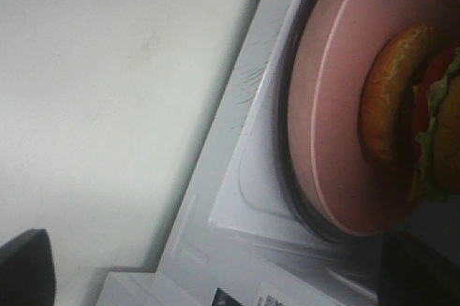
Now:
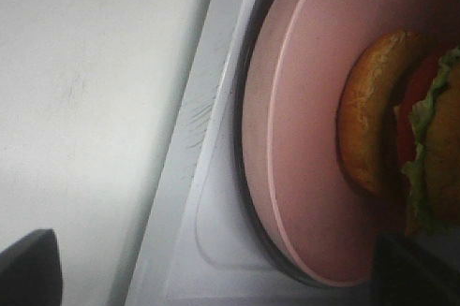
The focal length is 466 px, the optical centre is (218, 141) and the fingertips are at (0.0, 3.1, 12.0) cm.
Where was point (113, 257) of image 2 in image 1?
[161, 195]
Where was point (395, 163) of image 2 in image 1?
[409, 134]
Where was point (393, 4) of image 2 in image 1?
[420, 0]
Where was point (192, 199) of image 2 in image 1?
[239, 146]
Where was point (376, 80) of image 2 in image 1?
[399, 63]
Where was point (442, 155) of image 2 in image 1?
[450, 128]
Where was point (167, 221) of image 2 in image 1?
[216, 162]
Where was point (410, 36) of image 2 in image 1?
[431, 30]
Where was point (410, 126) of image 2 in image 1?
[426, 102]
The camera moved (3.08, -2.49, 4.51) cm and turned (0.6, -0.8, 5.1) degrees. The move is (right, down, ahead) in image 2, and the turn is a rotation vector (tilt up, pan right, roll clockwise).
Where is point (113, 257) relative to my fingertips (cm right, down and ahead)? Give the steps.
In image 1: (161, 195)
Lens distortion: small
Without the rotation = (161, 195) rotated by (-0.6, 0.8, -5.1) degrees = (173, 204)
Parallax in x = 173 - 113 = 60 px
Pixels from centre = 173 - 218 = -45 px
Depth = (focal length * move right - pixels from centre * move ahead) / parallax = (466 * 3.08 - (-45) * 4.51) / 60 = (1435.28 - (-202.95)) / 60 = 1638.23 / 60 = 27.3 cm
Right of the camera = (x - centre x) * depth / focal length = (113 - 218) * 27.3 / 466 = -6.2 cm
Down from the camera = (y - centre y) * depth / focal length = (257 - 141) * 27.3 / 466 = 6.8 cm
Offset = (right, down, depth) - fingertips = (-6.2, 6.8, 27.3) - (0.0, 3.1, 12.0) = (-6.2, 3.7, 15.3) cm
Between the fingers? no
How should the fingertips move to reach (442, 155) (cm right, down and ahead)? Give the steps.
In image 1: (450, 128)
Lens distortion: small
Without the rotation = (450, 128) rotated by (-0.6, 0.8, -5.1) degrees = (456, 112)
Parallax in y = 112 - 155 = -43 px
Pixels from centre = 112 - 141 = -29 px
Depth = (focal length * move down - pixels from centre * move ahead) / parallax = (466 * (-2.49) - (-29) * 4.51) / (-43) = (-1160.34 - (-130.79)) / (-43) = -1029.55 / (-43) = 23.9 cm
Right of the camera = (x - centre x) * depth / focal length = (442 - 218) * 23.9 / 466 = 11.5 cm
Down from the camera = (y - centre y) * depth / focal length = (155 - 141) * 23.9 / 466 = 0.7 cm
Offset = (right, down, depth) - fingertips = (11.5, 0.7, 23.9) - (0.0, 3.1, 12.0) = (11.5, -2.4, 11.9) cm
Between the fingers? no
